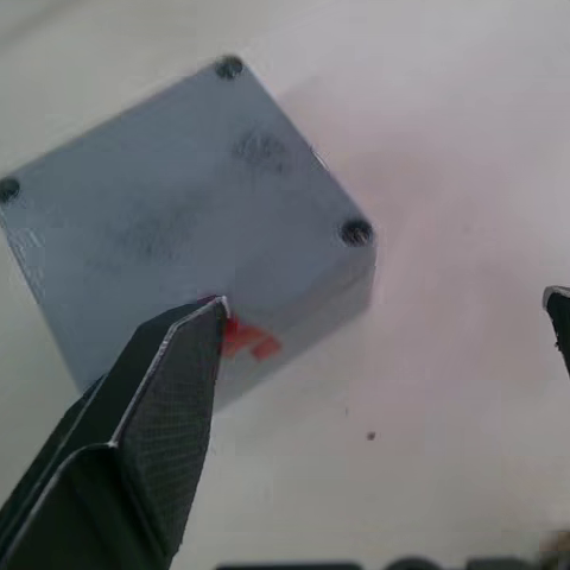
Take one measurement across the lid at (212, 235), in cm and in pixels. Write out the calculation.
Physical size ~ 7.6 cm
Endpoints: (49, 324), (329, 172)
Size in the image = sqrt((329 - 49)**2 + (324 - 172)**2) = 319 px
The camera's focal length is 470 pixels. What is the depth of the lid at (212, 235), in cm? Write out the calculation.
Distance = focal length * physical size / size in the image = 470 * 7.6 / 319 = 11.2 cm
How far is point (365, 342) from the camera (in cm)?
15.4
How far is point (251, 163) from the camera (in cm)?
12.3
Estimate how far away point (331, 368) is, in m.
0.152
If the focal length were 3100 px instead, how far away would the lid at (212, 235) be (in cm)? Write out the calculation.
Distance = focal length * physical size / size in the image = 3100 * 7.6 / 319 = 73.9 cm
